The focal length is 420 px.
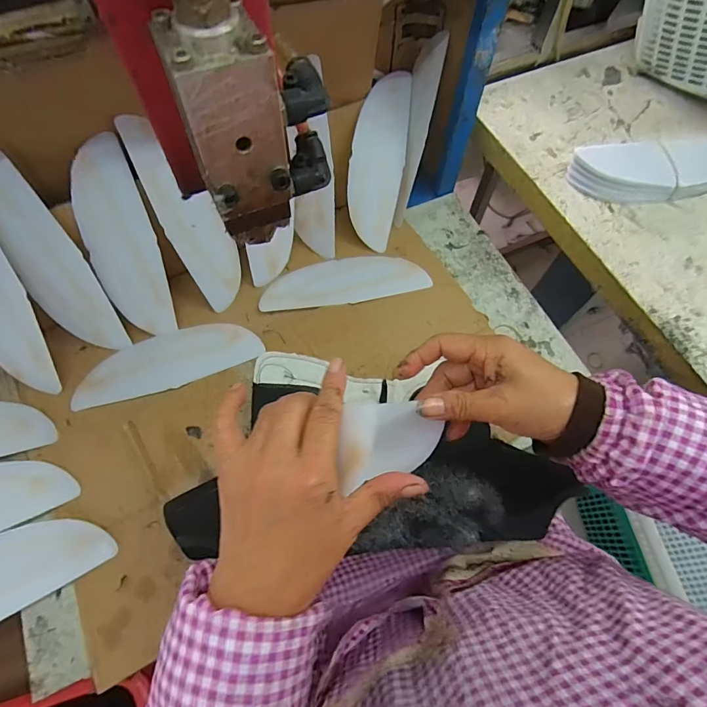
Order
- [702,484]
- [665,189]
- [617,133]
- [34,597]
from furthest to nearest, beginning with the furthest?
[617,133] > [665,189] > [34,597] > [702,484]

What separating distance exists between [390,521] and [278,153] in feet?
1.18

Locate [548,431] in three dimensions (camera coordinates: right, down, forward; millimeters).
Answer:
(125, 50, 269)

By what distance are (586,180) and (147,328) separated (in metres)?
0.58

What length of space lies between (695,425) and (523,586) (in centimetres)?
19.5

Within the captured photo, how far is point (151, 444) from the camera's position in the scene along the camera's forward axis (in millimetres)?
449

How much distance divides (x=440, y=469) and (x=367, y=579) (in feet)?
0.66

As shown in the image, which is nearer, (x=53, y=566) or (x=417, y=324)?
(x=53, y=566)

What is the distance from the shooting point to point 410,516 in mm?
420

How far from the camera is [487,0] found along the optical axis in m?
0.41

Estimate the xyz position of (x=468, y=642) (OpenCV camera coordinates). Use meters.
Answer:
(0.077, 0.193, 0.281)

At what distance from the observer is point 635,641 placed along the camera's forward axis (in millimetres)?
236

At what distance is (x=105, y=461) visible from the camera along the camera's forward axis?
0.45 meters

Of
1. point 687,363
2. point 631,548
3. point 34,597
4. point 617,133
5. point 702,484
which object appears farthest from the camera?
point 631,548

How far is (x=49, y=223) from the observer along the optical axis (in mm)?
436

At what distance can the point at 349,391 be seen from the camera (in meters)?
0.44

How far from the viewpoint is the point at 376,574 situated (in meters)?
0.53

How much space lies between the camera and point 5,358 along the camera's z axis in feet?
1.52

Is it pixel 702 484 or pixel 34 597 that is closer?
pixel 702 484

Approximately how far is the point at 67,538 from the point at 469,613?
0.38 m

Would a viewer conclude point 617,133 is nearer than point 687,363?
No

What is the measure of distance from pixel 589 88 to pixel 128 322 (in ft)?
2.41

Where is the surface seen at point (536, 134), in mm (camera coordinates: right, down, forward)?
(255, -305, 586)
